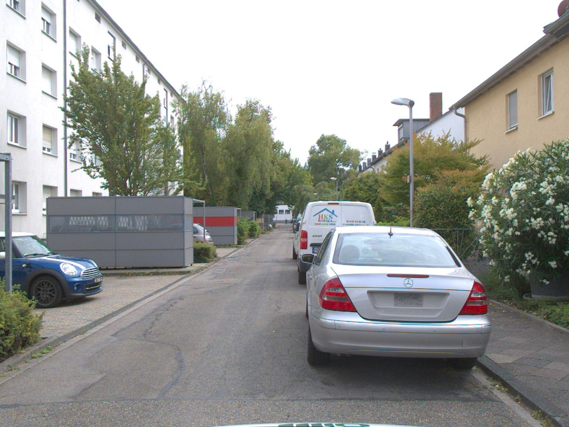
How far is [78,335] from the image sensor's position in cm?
819

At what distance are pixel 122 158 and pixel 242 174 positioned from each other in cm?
2845

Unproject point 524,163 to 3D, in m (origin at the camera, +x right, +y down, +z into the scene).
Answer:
(4.00, -0.79, 9.53)

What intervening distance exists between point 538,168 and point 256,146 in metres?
39.3

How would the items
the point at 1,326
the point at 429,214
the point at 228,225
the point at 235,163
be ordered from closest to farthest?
the point at 1,326
the point at 429,214
the point at 228,225
the point at 235,163

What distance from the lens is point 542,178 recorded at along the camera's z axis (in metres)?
9.29

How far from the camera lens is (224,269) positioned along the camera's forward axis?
1932 cm

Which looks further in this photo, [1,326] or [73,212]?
[73,212]

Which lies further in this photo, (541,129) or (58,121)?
(58,121)

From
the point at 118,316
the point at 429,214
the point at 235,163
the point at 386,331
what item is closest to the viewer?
the point at 386,331

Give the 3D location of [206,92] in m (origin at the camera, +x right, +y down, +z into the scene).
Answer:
(-6.64, -9.77, 48.64)

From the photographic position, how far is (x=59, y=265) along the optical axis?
11486mm

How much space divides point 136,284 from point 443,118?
24179 millimetres

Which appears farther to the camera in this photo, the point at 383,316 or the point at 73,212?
the point at 73,212

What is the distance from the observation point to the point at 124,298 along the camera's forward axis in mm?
12305

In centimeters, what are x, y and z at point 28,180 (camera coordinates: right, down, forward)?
(-1134, -138, 2561)

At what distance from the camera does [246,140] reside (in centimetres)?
4902

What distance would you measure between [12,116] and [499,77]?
19957 mm

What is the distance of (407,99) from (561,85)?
4148mm

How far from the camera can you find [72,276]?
1149 cm

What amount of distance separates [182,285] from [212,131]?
33.9 m

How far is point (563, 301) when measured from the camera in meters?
8.27

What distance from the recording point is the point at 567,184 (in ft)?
28.8
